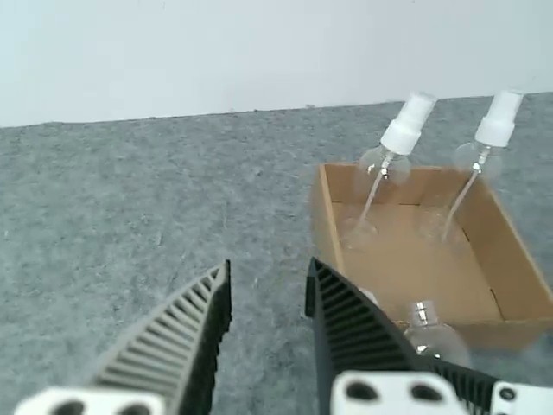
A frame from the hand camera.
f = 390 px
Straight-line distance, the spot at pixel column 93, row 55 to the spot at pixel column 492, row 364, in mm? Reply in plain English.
That's roughly 456 mm.

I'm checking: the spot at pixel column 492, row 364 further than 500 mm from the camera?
no

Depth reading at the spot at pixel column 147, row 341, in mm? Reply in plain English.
Maybe 90 mm.

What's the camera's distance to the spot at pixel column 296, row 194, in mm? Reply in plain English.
Approximately 371 mm.

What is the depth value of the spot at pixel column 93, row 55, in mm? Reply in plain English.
Somewhere near 408 mm.

